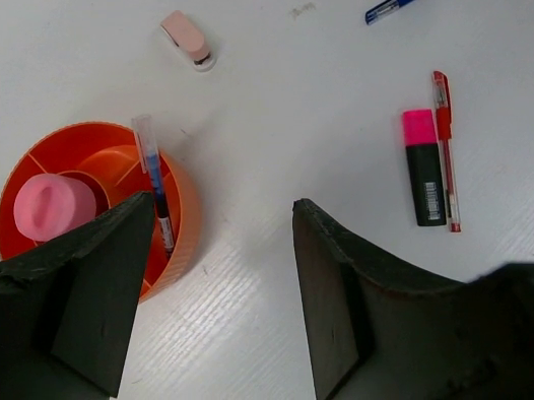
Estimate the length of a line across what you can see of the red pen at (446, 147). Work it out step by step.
True span ≈ 14.8 cm
Edge pixels: (439, 72), (455, 231)
Span in the image = √((455 - 439)² + (231 - 72)²) = 160 px
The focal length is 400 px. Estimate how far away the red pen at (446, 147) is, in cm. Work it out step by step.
Distance = focal length × true span / span in the image = 400 × 14.8 / 160 = 37.0 cm
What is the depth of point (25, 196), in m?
0.24
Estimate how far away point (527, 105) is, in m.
0.36
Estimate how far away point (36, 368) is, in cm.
6.9
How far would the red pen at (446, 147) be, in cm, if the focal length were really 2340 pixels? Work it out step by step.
Distance = focal length × true span / span in the image = 2340 × 14.8 / 160 = 216.4 cm
